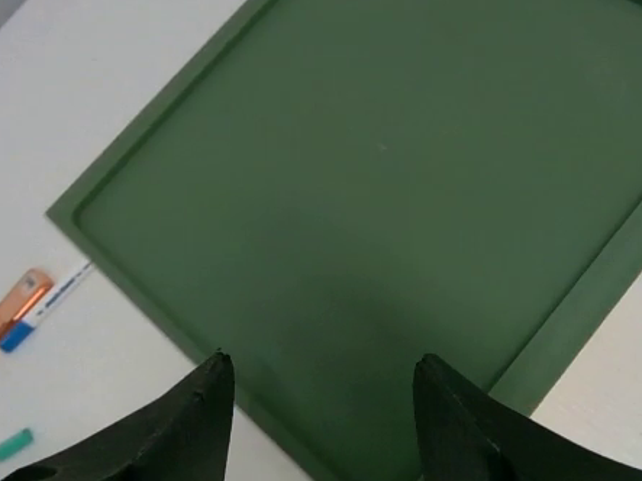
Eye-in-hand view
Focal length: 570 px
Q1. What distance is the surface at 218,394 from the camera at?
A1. 124 mm

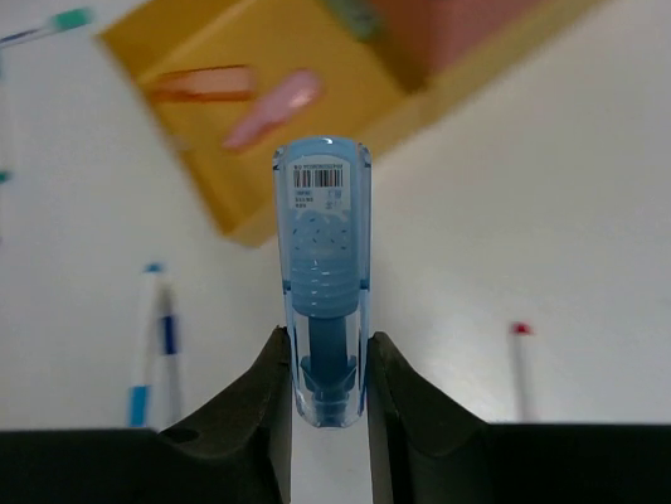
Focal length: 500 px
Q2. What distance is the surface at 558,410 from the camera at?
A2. 328 mm

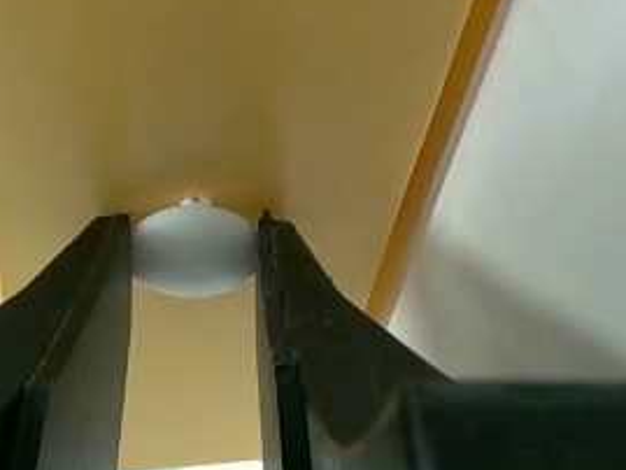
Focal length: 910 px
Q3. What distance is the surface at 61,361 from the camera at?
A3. 87 mm

